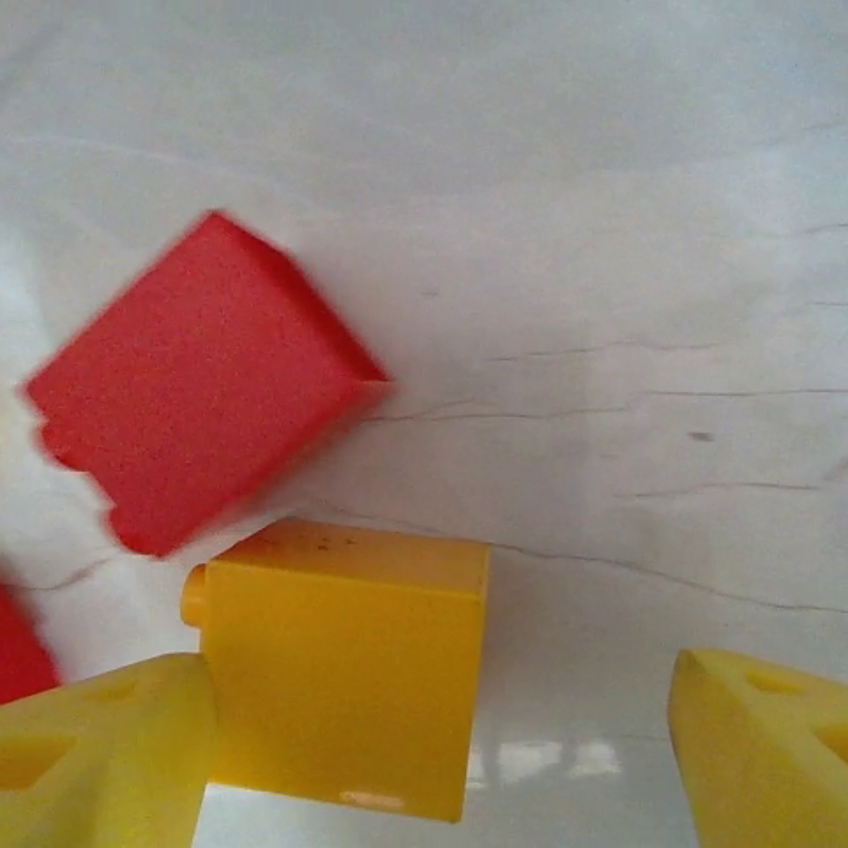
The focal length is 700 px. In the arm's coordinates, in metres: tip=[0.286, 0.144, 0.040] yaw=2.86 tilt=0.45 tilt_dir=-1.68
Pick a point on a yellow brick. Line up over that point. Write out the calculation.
Yellow brick: at (341, 665)
Where the gripper would land: (440, 688)
Offset right in the image ~ -0.013 m
Offset up in the image ~ 0.005 m
Image right, in the arm's axes = (cos(yaw), sin(yaw)) = (cos(2.86), sin(2.86)) = (-0.961, 0.278)
Image up, in the arm's axes = (-sin(yaw), cos(yaw)) = (-0.278, -0.961)
Move = offset right * image right + offset up * image up = -0.013 * (-0.961, 0.278) + 0.005 * (-0.278, -0.961) = (0.011, -0.008) m
Goal = tip + move = (0.286, 0.144) + (0.011, -0.008) = (0.297, 0.136) m
Distance to move = sqrt(0.011**2 + (-0.008)**2) = 0.014 m
Lined up to begin with (within 0.02 m)? 0.014 < 0.02, so yes
